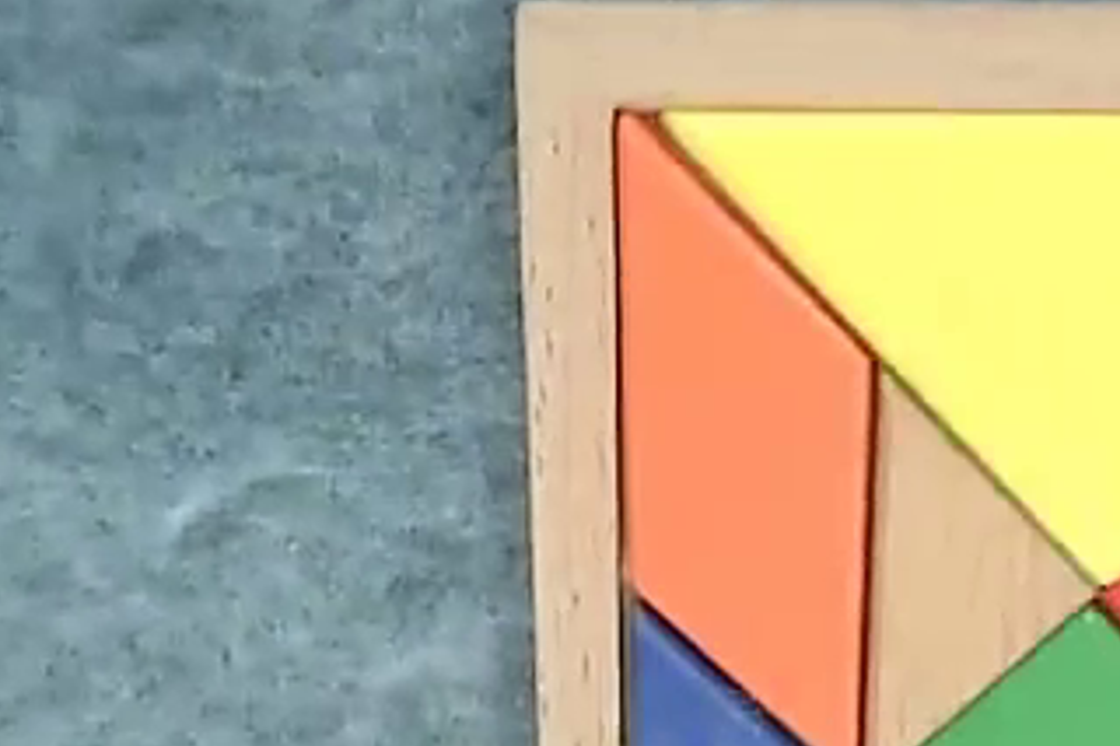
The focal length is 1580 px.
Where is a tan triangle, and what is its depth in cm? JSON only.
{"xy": [967, 579], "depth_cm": 17.3}
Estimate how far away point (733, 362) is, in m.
0.164
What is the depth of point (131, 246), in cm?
16.9
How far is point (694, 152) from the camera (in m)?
0.155
